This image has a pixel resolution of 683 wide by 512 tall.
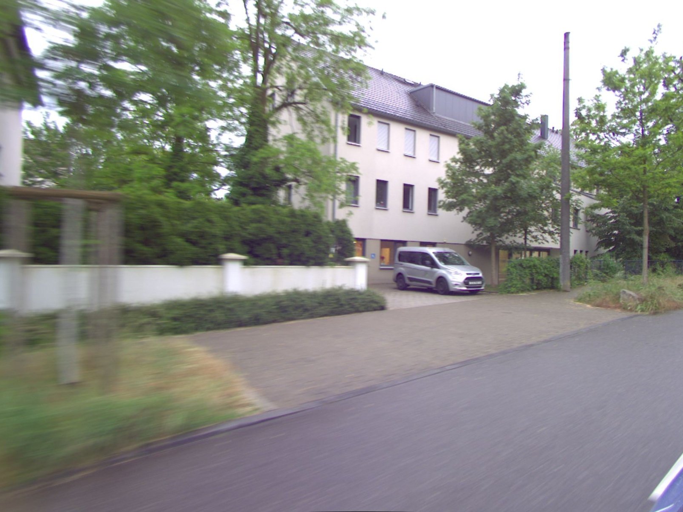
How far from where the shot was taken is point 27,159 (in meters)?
22.1

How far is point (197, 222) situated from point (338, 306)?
12.2 feet

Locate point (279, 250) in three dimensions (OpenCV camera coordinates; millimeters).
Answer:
(-1535, -139, 10643)

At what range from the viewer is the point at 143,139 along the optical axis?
4.48 m

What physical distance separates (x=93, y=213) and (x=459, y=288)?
11.6 meters

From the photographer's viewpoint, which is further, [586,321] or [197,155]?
[197,155]

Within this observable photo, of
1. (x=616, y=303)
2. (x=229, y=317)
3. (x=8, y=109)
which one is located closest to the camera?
(x=8, y=109)

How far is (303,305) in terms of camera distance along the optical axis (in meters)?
9.76

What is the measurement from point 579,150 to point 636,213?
17.2m

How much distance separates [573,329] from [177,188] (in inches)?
476

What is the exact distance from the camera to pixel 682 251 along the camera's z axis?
36798 mm

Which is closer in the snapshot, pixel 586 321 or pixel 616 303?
pixel 586 321

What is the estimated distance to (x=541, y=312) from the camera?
36.0 feet

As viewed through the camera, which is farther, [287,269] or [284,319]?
[287,269]

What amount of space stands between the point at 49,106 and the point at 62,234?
15.1ft

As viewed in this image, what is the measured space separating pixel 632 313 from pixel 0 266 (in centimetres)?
1427

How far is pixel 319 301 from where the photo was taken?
10.2m

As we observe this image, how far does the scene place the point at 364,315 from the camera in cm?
993

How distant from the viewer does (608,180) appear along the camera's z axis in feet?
53.4

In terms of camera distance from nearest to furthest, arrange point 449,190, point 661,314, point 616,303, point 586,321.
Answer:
point 586,321
point 661,314
point 616,303
point 449,190

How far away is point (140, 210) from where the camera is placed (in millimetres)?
8432

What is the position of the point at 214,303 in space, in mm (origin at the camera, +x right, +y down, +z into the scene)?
(-2534, 907, 8628)

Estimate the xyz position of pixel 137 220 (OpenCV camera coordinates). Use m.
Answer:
(-3.90, -0.65, 8.31)
